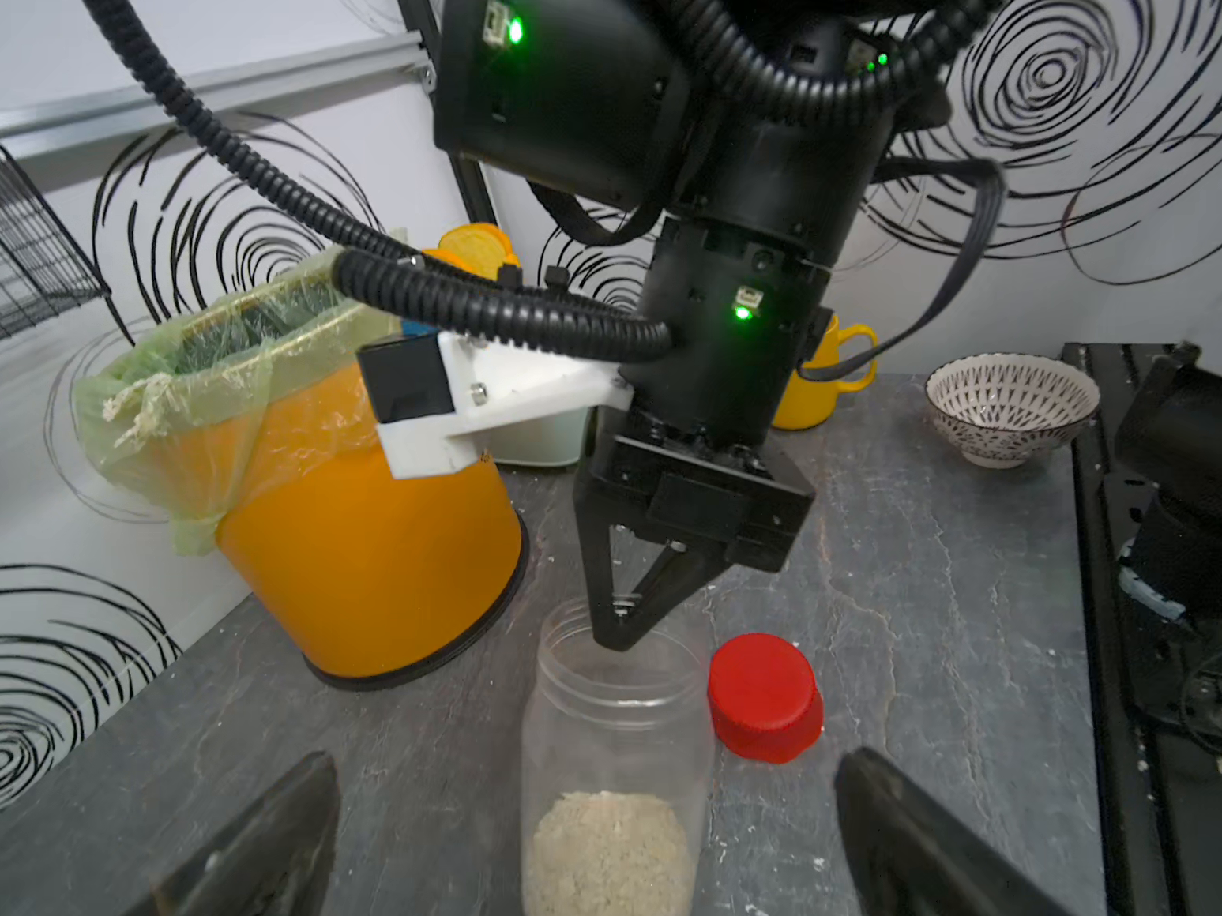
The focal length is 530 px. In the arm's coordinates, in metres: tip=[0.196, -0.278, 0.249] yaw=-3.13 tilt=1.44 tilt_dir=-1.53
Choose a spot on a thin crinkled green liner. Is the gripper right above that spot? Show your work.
Thin crinkled green liner: pixel (196, 396)
Spot straight below the gripper: below the picture
Gap right in the picture ≈ -0.222 m
Gap up in the picture ≈ 0.215 m
Picture right, in the arm's axes = (cos(yaw), sin(yaw)) = (cos(-3.13), sin(-3.13)) = (-1.000, -0.012)
Picture up, in the arm's axes = (-sin(yaw), cos(yaw)) = (0.012, -1.000)
Move = gap right × picture right + gap up × picture up = -0.222 × (-1.000, -0.012) + 0.215 × (0.012, -1.000) = (0.225, -0.212) m
New position = tip + move = (0.196, -0.278) + (0.225, -0.212) = (0.421, -0.490) m
Length of the move = √(0.225² + (-0.212)²) = 0.309 m
Lined up (within 0.02 m)? 0.309 ≥ 0.02, so no
